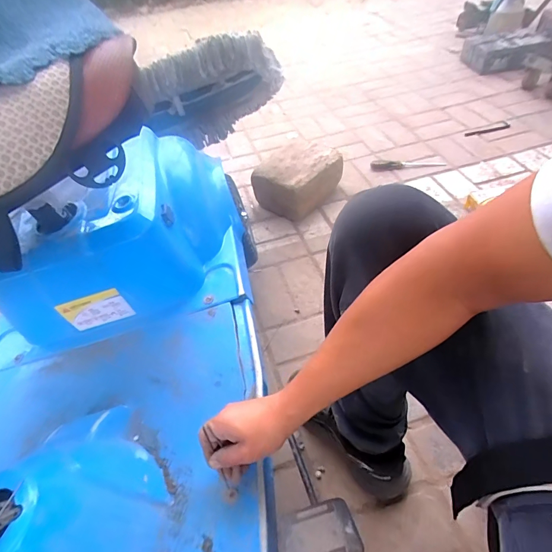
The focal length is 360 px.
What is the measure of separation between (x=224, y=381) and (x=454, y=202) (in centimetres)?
87.7

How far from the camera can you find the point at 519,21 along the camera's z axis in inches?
65.85

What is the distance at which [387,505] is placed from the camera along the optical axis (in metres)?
0.612

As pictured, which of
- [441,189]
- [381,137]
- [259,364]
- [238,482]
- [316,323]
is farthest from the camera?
[381,137]

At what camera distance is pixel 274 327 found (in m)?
0.865

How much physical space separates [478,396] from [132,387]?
0.484 meters

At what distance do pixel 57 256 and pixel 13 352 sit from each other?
0.243m

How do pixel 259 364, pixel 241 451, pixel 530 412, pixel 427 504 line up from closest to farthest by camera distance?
pixel 530 412
pixel 241 451
pixel 259 364
pixel 427 504

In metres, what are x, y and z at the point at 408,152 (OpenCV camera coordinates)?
(0.454, -0.421, 1.241)

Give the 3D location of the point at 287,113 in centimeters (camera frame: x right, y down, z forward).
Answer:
(4.7, -65.8, 146.5)

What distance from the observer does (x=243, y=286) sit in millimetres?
641

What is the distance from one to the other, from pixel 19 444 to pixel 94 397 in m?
0.127

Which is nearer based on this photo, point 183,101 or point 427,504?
point 427,504

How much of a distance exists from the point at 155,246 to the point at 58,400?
307 millimetres

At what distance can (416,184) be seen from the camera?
113.6 cm

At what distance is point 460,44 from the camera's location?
1713 mm

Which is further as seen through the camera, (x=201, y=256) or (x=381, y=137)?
(x=381, y=137)

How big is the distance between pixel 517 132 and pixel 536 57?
0.503 metres

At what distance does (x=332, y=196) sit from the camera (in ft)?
3.655

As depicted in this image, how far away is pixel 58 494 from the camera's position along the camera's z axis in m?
0.362

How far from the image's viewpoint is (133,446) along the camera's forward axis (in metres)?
0.504

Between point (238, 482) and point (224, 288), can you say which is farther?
point (224, 288)

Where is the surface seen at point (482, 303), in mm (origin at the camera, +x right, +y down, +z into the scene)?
(173, 23, 304)
